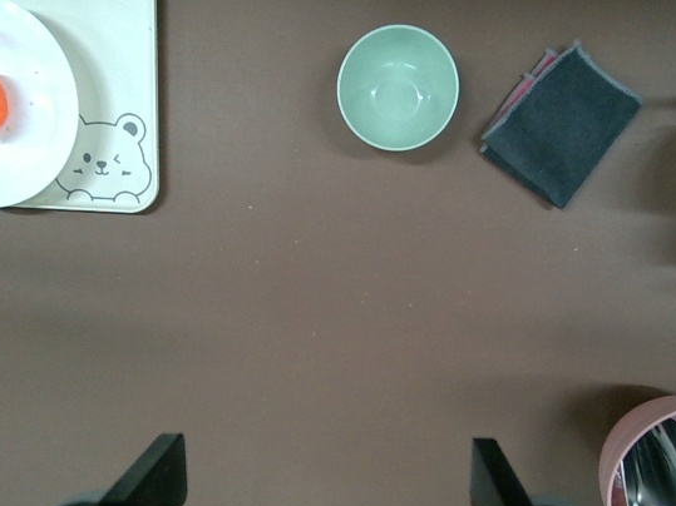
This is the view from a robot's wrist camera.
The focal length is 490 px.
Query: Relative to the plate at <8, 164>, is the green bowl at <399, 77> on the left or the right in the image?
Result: Right
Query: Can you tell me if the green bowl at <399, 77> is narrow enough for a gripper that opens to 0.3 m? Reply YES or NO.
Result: YES
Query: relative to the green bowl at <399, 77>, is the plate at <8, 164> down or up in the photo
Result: Down
